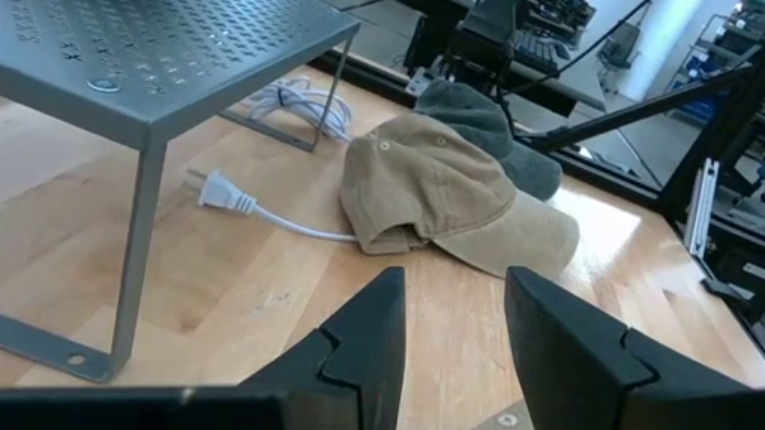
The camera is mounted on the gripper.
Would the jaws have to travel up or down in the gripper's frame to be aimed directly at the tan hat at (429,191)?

down

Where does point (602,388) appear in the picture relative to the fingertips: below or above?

below

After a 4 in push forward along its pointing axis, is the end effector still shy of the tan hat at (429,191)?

yes

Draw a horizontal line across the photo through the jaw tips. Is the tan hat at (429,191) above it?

yes

